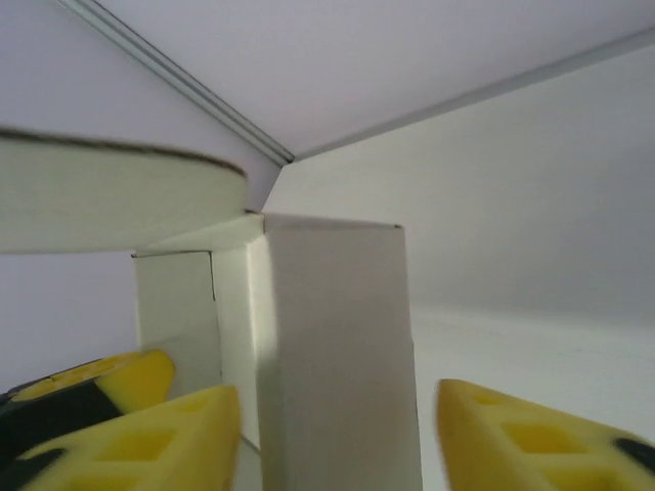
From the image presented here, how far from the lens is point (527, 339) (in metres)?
0.288

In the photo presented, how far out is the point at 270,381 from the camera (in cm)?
7.1

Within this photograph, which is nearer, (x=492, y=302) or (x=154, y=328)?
(x=154, y=328)

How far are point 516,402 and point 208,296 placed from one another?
15.5 cm

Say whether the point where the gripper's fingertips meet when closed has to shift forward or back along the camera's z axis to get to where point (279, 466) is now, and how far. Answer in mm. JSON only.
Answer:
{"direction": "back", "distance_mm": 24}

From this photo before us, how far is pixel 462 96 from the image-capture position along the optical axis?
1.578 ft

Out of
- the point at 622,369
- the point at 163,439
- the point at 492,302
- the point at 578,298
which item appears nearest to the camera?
the point at 163,439

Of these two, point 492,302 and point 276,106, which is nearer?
point 492,302

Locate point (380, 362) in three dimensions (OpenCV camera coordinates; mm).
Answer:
(11, 25, 84)

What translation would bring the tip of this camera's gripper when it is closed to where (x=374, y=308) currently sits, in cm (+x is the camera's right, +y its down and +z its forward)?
(0.8, -2.2, -1.0)

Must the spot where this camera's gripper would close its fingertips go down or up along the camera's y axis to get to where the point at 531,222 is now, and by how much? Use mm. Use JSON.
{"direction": "up", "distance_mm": 55}

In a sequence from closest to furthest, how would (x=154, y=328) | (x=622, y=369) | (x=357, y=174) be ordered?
(x=154, y=328), (x=622, y=369), (x=357, y=174)

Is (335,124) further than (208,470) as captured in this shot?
Yes

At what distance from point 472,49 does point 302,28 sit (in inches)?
7.91

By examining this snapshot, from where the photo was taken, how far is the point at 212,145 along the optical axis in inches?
29.90

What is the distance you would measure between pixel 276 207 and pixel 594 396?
0.574 metres

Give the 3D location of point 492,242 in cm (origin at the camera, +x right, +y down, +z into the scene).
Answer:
(14.3, -0.2, 35.0)

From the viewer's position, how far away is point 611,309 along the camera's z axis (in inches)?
10.14

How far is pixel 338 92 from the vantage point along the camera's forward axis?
1.857 ft

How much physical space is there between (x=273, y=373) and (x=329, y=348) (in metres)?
0.012

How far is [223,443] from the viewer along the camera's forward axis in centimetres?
8.2

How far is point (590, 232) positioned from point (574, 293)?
48 millimetres

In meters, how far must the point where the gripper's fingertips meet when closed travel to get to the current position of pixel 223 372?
0.122

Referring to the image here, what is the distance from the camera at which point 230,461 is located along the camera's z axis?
87mm

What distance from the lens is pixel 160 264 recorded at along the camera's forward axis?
187 millimetres

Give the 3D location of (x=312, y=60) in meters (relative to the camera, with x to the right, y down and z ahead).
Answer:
(-0.022, -0.244, 0.527)

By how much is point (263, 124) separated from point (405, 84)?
0.319 metres
